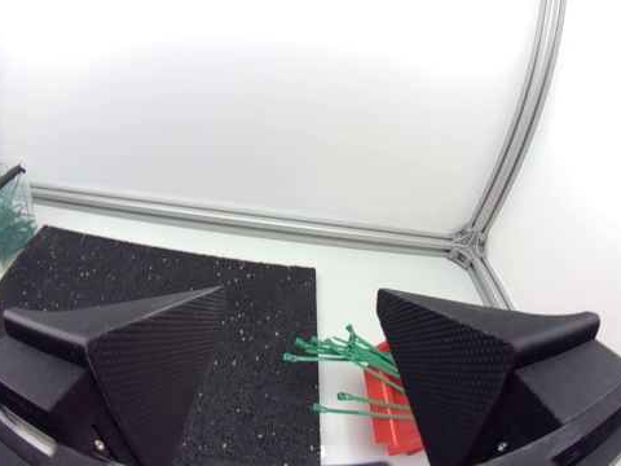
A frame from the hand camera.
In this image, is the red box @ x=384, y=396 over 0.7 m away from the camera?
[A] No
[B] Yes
[A] No

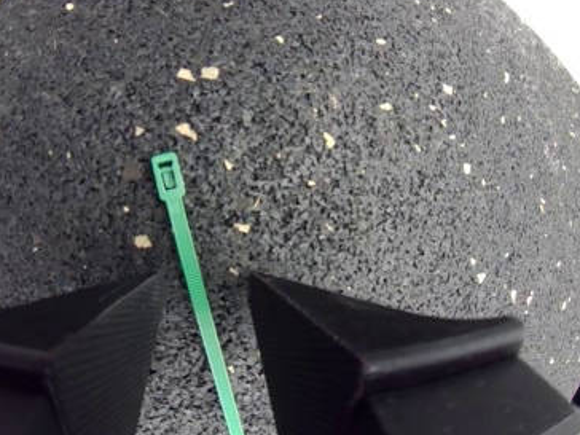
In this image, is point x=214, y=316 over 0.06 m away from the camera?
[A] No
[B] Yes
[B] Yes

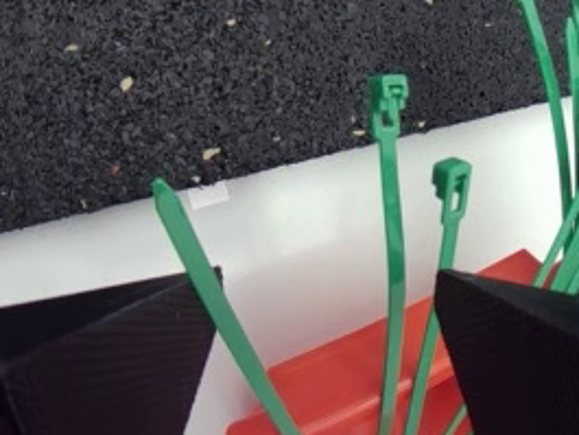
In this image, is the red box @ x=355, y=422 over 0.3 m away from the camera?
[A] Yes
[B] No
[B] No

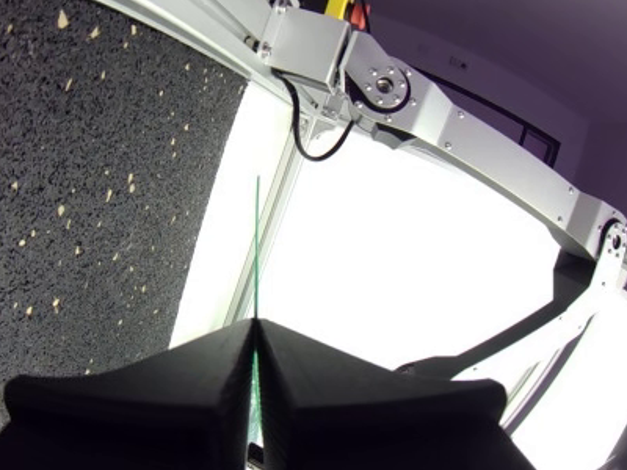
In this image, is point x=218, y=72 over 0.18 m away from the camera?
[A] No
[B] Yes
[B] Yes

